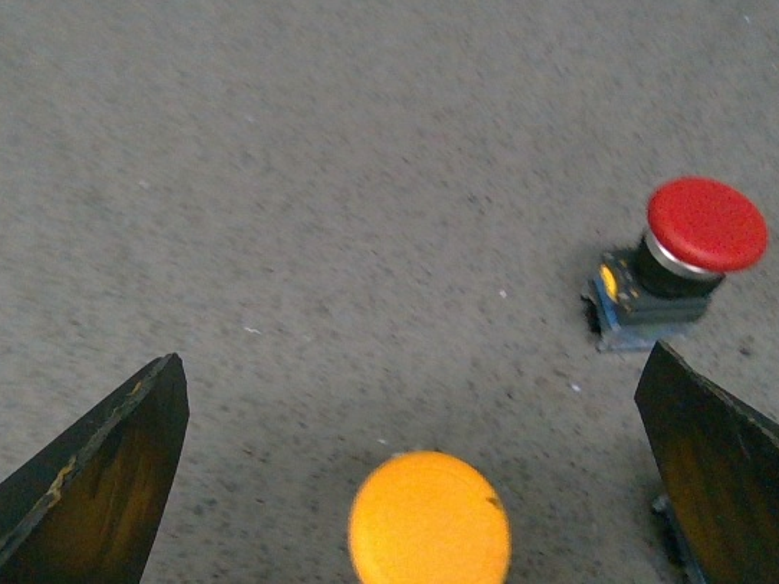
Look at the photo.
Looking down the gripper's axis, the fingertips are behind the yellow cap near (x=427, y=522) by 0.6 cm.
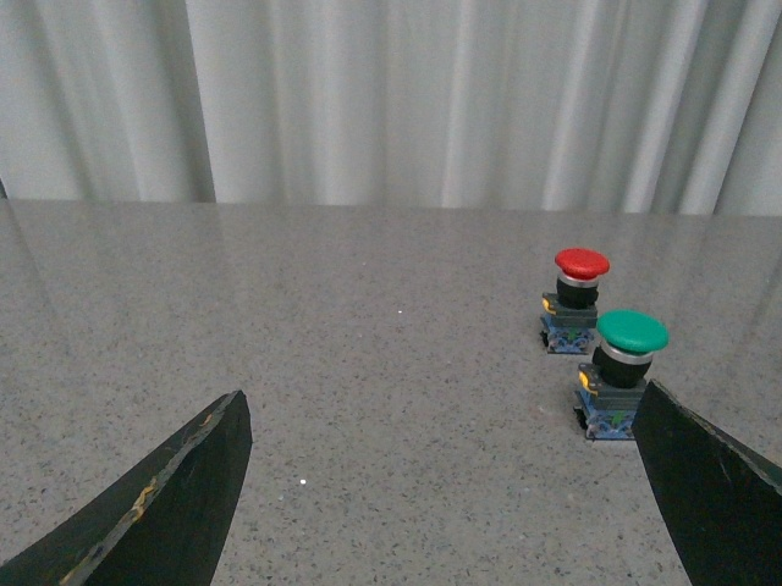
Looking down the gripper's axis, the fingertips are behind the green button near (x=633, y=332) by 14.8 cm.
